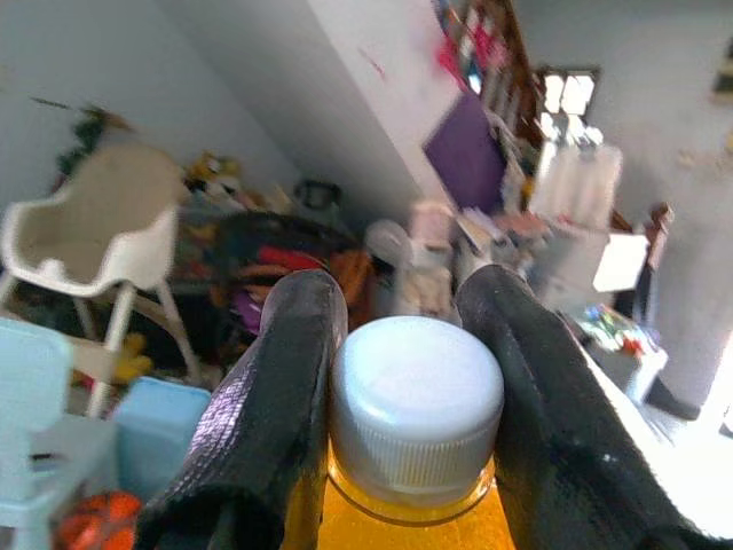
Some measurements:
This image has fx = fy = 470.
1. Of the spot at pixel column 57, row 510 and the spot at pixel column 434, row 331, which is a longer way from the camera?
The spot at pixel column 57, row 510
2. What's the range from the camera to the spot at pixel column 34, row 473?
87.8 cm
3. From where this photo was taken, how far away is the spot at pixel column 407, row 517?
7.7 cm
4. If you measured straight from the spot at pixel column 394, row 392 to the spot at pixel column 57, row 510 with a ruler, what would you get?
111.4 cm
